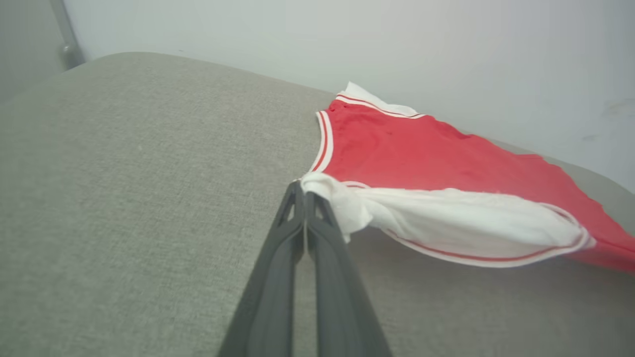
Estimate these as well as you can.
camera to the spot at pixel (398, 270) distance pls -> The z-distance from the camera to the spot at pixel (398, 270) is 0.198 metres.
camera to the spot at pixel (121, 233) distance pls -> The z-distance from the camera to the spot at pixel (121, 233) is 0.171 metres.
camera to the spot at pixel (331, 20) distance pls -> The z-distance from the camera to the spot at pixel (331, 20) is 0.525 metres.
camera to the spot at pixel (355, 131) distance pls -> The z-distance from the camera to the spot at pixel (355, 131) is 0.338 metres.
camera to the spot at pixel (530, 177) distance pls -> The z-distance from the camera to the spot at pixel (530, 177) is 0.363 metres.
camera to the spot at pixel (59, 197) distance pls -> The z-distance from the camera to the spot at pixel (59, 197) is 0.179 metres.
